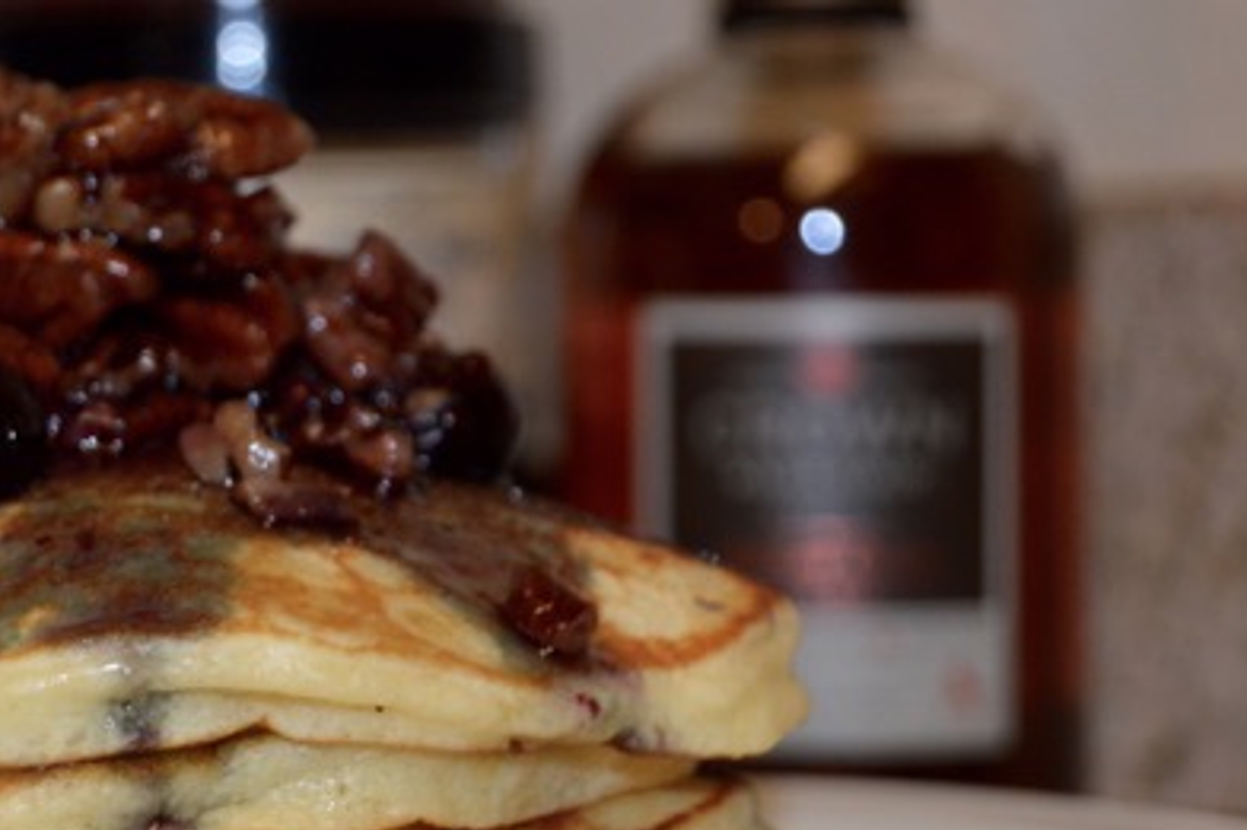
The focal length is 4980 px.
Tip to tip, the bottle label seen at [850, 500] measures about 6 cm.
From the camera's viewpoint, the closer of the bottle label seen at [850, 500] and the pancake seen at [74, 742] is the pancake.
